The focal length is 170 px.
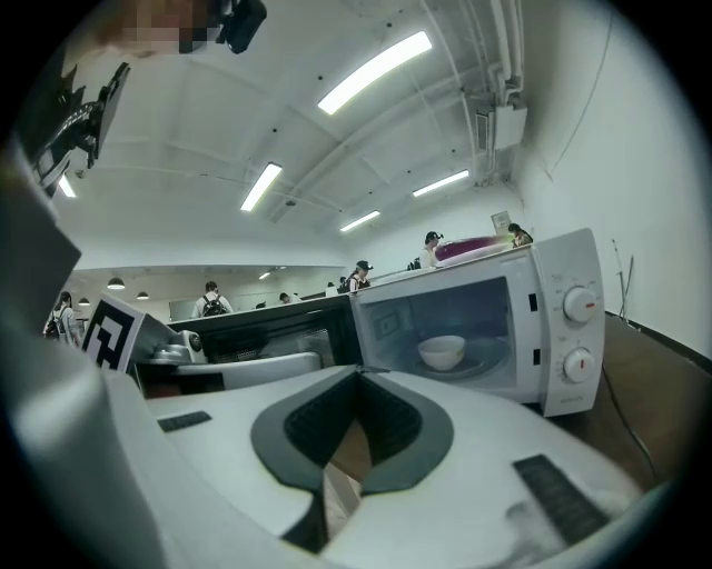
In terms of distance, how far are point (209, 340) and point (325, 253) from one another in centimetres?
491.6

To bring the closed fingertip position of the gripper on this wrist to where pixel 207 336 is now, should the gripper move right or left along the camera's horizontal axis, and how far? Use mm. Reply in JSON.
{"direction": "left", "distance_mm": 218}

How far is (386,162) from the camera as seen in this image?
115.17 inches

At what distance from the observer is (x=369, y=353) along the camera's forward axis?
1.188 ft

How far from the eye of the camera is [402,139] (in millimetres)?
2365

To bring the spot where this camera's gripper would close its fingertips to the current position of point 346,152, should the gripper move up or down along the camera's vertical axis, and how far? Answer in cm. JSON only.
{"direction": "up", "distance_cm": 238.0}

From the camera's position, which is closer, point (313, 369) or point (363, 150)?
point (313, 369)

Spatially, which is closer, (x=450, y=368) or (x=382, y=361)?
(x=450, y=368)

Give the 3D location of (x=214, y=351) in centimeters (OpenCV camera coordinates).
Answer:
(-21.9, 10.3, 20.0)

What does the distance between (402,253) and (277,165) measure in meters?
3.554

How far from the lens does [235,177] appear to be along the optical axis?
93.72 inches

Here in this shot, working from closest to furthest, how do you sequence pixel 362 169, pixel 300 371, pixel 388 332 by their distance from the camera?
pixel 300 371 → pixel 388 332 → pixel 362 169

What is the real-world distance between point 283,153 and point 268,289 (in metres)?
3.403

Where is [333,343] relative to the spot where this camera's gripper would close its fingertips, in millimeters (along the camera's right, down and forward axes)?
(-45, 72, 231)

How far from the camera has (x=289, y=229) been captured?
427.6 centimetres

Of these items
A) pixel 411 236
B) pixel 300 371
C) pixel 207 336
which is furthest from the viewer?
pixel 411 236

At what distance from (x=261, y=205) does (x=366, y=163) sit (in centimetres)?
244.8

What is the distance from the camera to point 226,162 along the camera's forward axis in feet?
6.645

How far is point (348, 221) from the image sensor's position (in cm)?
474.0

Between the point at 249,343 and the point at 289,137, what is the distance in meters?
3.148

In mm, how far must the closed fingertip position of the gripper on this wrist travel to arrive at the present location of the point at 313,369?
45

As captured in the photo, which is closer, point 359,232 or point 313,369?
point 313,369

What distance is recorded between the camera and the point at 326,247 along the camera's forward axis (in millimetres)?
4993

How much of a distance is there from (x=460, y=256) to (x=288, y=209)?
421.5 cm

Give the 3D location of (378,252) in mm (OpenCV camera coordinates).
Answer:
(610, -922, 4877)

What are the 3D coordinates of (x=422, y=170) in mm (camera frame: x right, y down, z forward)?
(1423, -2527, 3194)

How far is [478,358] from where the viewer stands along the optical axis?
0.291 metres
